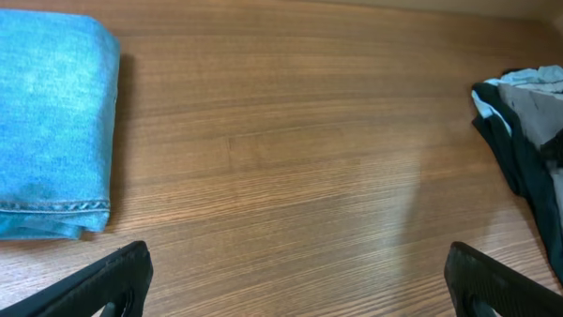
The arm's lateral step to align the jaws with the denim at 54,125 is 24.4 cm to the left.
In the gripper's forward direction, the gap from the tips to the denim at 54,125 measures 20.7 cm.
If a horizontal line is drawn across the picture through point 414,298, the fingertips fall above it.
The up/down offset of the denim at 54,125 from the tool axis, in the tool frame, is 3.8 cm down.
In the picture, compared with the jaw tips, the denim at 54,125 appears higher.
